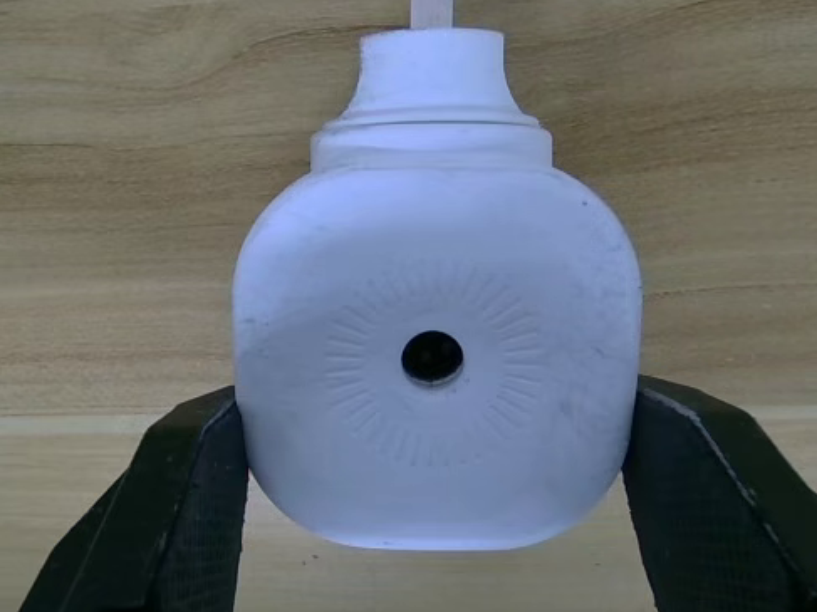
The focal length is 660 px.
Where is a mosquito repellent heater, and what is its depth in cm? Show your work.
Location: (438, 369)
Edges: (247, 239), (628, 239)
Span in the image = 628 − 247 = 381 px
Real span ≈ 5.0 cm
Distance = focal length × real span / span in the image = 660 × 5.0 / 381 = 8.7 cm
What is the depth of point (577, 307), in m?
0.084
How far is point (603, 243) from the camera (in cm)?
8.3
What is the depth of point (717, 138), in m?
0.116
